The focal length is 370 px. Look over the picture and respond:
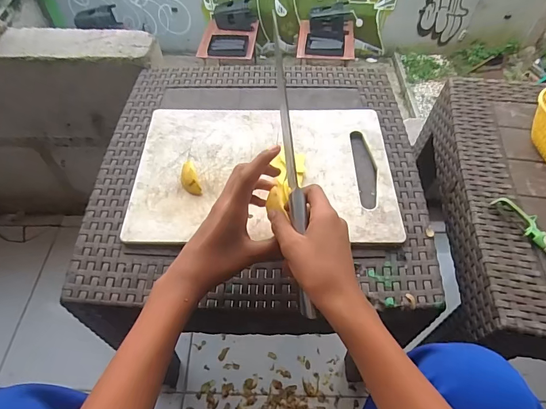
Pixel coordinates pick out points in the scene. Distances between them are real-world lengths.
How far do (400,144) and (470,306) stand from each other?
0.24 m

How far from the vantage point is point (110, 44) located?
677 mm

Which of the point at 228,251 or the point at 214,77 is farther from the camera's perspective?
the point at 214,77

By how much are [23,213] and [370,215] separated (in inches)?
39.48

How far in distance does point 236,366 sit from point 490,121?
67.1 cm

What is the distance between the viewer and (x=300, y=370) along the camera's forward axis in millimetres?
794

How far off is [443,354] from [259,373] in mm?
514

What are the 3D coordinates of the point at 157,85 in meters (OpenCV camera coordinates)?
(-0.197, -0.204, 0.637)

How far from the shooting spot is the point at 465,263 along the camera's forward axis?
19.59 inches

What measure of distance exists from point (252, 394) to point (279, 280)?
452mm

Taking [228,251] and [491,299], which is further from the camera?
[491,299]

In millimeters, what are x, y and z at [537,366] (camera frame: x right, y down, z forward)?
(560, 344, 792)

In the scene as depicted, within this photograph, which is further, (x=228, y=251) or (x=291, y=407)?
(x=291, y=407)

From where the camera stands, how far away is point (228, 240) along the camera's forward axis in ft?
1.19

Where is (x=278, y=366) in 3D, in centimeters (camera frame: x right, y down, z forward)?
(1.2, 34.7, 79.6)

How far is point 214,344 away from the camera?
0.82 metres

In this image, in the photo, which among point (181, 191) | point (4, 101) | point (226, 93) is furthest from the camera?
point (4, 101)

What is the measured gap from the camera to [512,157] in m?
0.55

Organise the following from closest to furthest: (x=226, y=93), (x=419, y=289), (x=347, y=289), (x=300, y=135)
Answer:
(x=347, y=289) < (x=419, y=289) < (x=300, y=135) < (x=226, y=93)

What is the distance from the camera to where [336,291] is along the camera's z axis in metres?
0.33

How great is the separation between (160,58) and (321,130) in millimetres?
389

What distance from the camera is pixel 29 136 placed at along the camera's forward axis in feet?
2.63

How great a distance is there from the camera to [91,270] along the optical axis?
1.429ft
